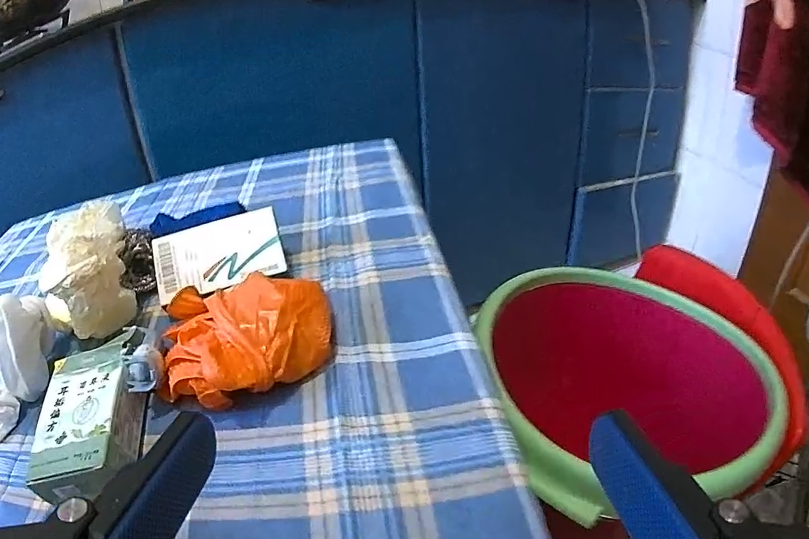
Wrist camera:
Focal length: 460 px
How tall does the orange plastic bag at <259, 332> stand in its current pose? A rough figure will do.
4 cm.
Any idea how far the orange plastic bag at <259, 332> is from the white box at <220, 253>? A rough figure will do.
9 cm.
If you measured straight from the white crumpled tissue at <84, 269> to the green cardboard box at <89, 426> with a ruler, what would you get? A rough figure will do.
10 cm.
